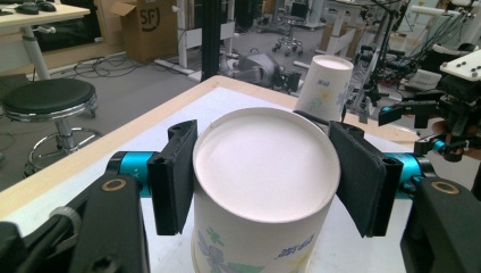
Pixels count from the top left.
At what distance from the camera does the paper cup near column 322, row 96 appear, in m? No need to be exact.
0.32 meters
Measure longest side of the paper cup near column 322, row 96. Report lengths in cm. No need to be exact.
9 centimeters
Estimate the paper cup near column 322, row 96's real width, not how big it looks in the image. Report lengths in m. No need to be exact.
0.06 meters
